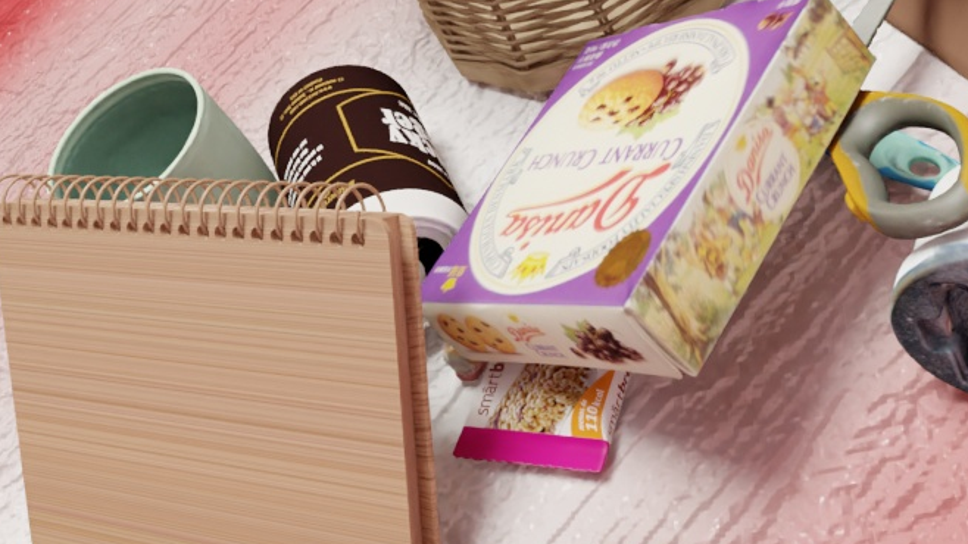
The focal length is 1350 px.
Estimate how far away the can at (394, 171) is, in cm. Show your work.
Edge pixels: (280, 98), (466, 218)
Real size ~ 9.9 cm
Size in the image = sqrt((466 - 280)**2 + (218 - 98)**2) = 221 px
Distance = focal length * real size / size in the image = 1350 * 9.9 / 221 = 60.5 cm
